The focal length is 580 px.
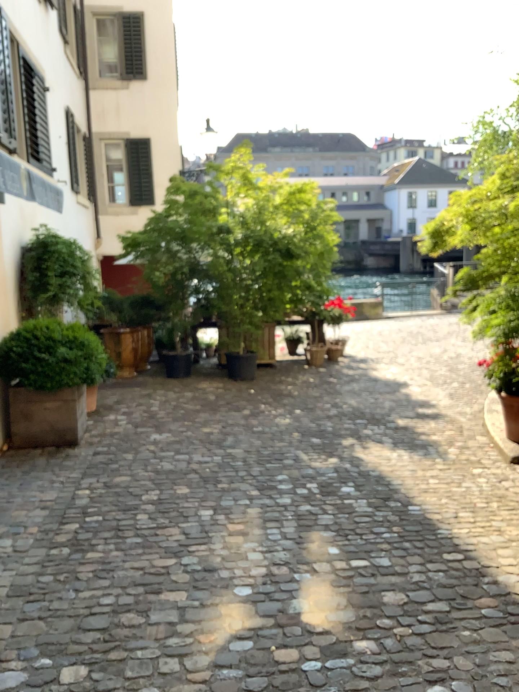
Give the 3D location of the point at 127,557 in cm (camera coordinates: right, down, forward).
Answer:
(-71, 113, 310)

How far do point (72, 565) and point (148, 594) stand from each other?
0.53 meters

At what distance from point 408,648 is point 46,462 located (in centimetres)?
332

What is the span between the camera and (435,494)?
4012mm

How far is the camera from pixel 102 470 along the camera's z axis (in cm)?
450

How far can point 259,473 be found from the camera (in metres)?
4.47

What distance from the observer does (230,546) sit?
3236 millimetres

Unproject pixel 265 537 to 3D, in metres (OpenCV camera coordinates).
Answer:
(0.02, 1.11, 3.34)

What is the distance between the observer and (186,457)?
4871 mm

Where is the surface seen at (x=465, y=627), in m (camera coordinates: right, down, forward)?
(0.87, 1.20, 2.48)

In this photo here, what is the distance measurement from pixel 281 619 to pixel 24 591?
4.06 feet

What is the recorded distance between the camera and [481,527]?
3.49 meters

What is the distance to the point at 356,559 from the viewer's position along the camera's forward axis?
3.07m

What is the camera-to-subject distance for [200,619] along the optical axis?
2535 mm

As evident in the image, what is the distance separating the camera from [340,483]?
4227mm
